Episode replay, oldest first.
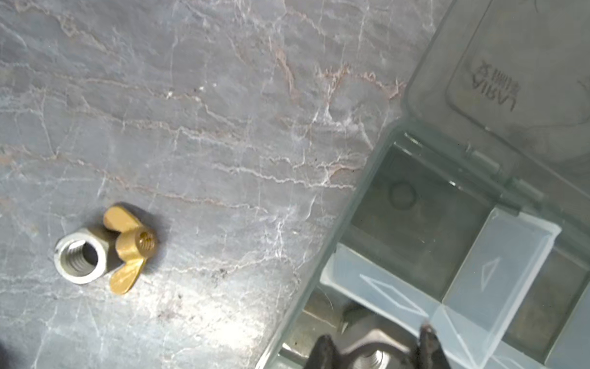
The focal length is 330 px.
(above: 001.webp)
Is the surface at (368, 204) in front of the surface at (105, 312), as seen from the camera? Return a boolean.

true

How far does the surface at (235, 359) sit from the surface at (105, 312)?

~7.1 centimetres

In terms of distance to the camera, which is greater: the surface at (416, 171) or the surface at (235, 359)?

the surface at (235, 359)

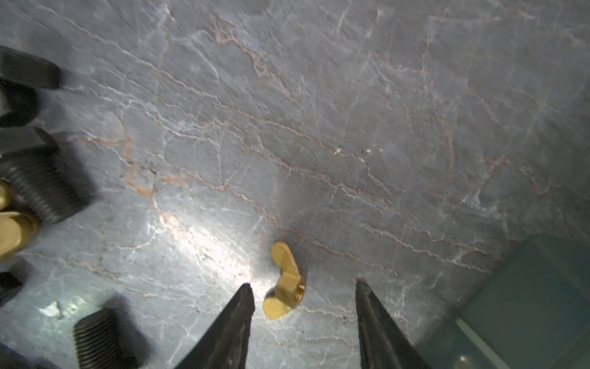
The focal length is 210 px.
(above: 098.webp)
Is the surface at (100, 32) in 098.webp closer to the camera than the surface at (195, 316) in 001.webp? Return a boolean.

true

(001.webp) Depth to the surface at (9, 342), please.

~20.9 centimetres

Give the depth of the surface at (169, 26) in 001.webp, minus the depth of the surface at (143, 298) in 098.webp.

6.6 centimetres

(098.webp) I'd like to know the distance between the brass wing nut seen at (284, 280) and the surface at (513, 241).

~12.9 centimetres

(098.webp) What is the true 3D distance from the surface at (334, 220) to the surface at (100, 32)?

~14.4 centimetres

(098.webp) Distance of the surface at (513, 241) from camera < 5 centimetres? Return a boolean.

false

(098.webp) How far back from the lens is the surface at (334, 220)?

~11.3 centimetres

